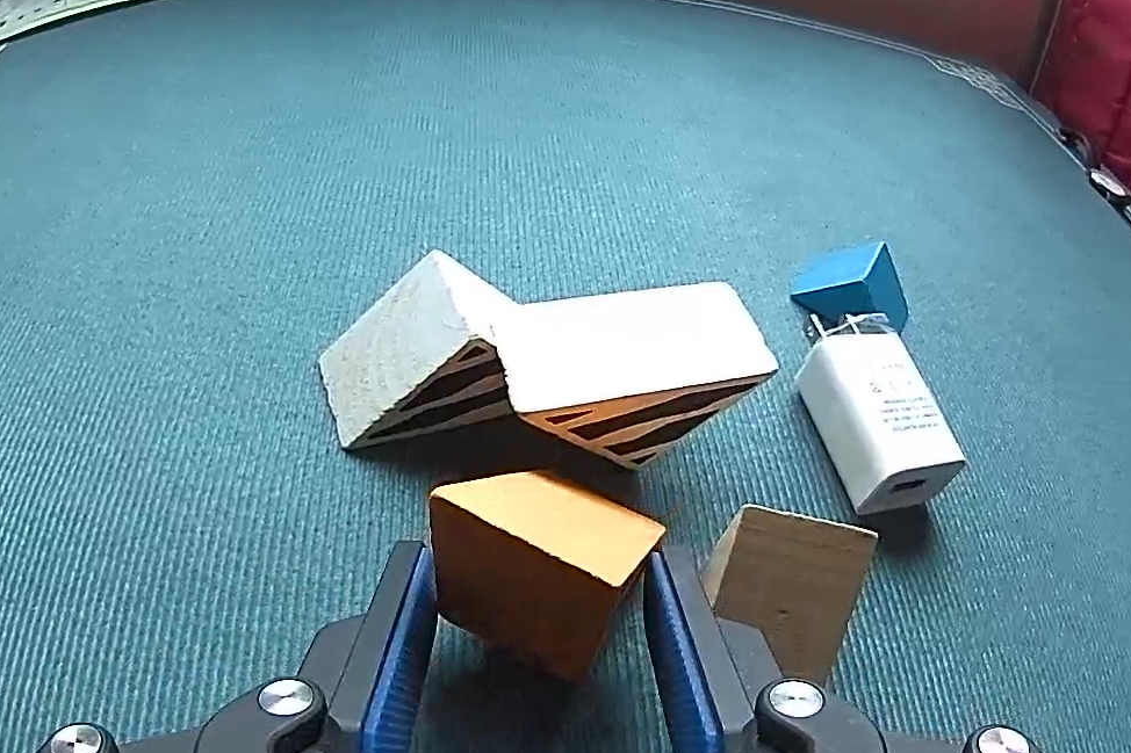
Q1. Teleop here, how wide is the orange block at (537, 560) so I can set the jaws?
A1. 31 mm

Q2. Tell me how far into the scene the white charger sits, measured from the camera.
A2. 159 mm

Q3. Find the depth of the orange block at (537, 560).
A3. 98 mm

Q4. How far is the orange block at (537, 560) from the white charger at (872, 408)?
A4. 103 mm

